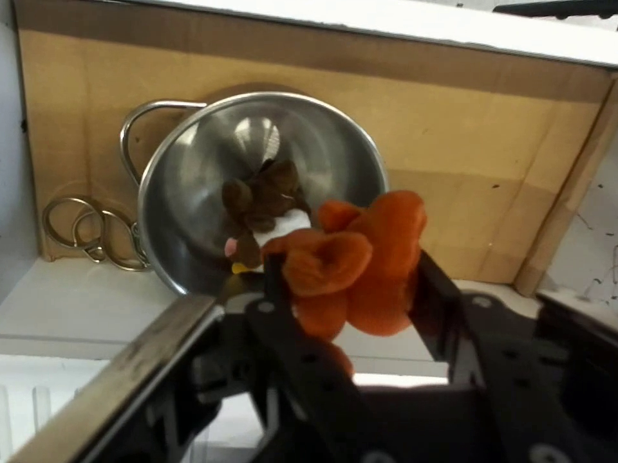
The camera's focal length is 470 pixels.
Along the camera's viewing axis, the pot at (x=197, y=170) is 235 millimetres out.
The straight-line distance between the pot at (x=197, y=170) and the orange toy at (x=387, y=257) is 122 millimetres.
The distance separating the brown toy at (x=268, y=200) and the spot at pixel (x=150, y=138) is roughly 76 millimetres.
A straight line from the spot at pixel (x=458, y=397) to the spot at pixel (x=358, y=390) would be 21 millimetres long.
